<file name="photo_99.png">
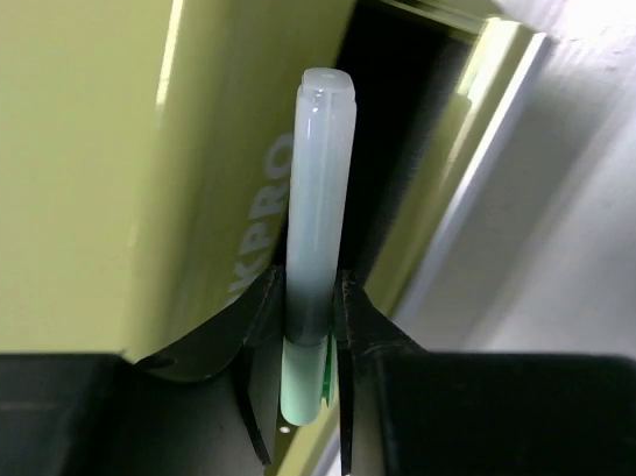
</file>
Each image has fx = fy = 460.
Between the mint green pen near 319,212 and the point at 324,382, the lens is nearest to the mint green pen near 319,212.
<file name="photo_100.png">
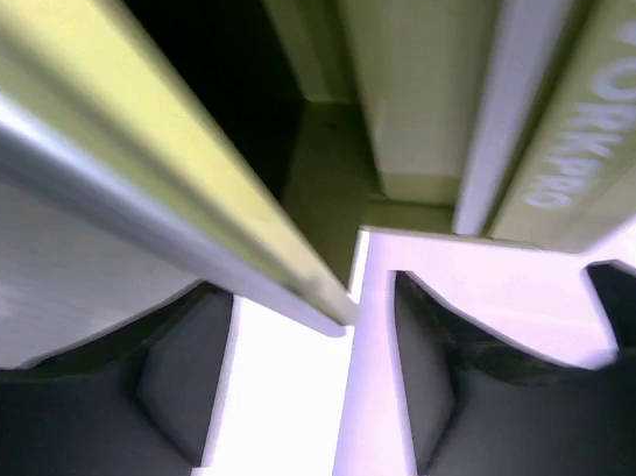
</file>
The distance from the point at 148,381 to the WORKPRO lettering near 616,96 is thirteen centimetres.
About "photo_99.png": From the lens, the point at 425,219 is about fifteen centimetres away.
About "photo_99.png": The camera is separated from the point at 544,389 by three centimetres.
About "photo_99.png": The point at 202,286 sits seventeen centimetres from the camera.
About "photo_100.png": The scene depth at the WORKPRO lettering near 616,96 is twelve centimetres.
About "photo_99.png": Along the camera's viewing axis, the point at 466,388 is three centimetres out.
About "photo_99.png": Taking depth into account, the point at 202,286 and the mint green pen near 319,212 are seven centimetres apart.
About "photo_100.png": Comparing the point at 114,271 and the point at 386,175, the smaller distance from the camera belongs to the point at 114,271.
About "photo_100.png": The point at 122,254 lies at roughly eighteen centimetres from the camera.
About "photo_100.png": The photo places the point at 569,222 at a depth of twenty-one centimetres.
